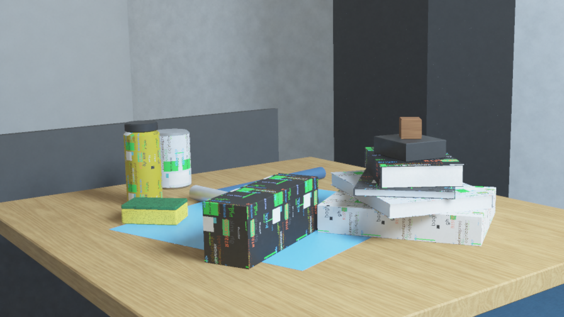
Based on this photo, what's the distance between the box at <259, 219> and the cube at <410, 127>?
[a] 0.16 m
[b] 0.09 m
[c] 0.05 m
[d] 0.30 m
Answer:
[d]
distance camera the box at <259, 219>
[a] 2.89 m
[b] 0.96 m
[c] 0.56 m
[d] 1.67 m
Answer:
[b]
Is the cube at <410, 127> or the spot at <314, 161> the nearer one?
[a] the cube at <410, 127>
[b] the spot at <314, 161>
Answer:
[a]
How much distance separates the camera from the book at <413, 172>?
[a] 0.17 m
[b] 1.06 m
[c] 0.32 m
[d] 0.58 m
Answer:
[b]
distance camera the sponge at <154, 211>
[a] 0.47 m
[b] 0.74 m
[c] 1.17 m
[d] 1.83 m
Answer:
[c]
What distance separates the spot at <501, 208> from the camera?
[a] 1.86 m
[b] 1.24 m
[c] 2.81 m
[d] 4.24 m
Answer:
[b]
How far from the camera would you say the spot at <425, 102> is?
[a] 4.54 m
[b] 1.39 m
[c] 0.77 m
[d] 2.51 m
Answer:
[d]
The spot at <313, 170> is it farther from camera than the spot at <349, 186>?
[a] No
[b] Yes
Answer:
[b]
